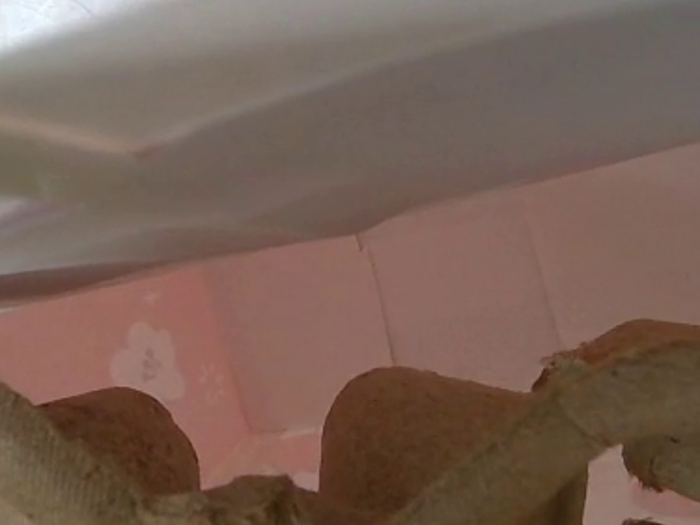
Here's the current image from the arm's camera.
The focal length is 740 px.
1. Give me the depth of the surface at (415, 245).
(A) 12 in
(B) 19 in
A
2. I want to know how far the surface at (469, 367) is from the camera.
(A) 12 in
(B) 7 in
A
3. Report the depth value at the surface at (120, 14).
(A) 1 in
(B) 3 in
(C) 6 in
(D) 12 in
D
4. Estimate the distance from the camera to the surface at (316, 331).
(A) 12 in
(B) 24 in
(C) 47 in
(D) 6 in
A
